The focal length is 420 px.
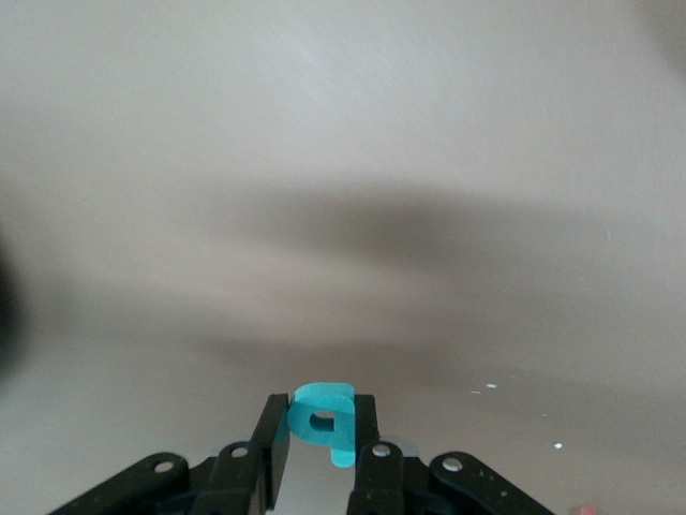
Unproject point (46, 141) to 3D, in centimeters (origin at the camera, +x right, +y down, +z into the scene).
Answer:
(-15.1, -6.1, 20.8)

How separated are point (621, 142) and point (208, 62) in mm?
196

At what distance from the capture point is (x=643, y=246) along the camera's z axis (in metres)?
0.204

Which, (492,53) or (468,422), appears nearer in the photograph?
(492,53)

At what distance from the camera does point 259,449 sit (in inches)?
4.74

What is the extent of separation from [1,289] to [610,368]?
0.339 m

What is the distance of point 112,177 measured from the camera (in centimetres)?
21.1

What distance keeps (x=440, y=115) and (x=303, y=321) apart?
0.410 feet

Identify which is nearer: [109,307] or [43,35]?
[43,35]

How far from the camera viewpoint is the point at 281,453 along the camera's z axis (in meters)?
0.145

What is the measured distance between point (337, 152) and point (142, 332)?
0.148 meters

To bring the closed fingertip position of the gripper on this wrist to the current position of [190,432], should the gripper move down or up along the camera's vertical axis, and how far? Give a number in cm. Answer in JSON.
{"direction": "down", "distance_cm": 4.1}

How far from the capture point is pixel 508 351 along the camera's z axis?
22.3 cm

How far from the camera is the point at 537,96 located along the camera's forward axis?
0.189 meters

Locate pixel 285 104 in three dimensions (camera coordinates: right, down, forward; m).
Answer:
(-0.029, -0.075, 0.197)

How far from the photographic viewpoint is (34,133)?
20.7cm

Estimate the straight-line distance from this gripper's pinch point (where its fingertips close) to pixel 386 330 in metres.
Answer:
0.072

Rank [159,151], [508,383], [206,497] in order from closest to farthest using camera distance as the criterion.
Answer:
[206,497] < [159,151] < [508,383]

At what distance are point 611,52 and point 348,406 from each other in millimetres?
189

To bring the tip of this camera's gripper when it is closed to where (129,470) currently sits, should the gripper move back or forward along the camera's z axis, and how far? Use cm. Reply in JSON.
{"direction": "back", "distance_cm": 5.6}

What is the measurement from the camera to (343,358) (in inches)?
9.06

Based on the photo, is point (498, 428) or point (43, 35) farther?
point (498, 428)

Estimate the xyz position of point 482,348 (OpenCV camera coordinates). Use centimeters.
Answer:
(7.4, 4.6, 22.3)

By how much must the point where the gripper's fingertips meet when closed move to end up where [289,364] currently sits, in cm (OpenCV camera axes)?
(-2.1, -0.5, 6.9)

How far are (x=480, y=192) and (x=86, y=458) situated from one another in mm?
285

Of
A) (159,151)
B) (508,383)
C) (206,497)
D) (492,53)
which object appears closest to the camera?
(206,497)

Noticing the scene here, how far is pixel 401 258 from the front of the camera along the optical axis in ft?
0.699
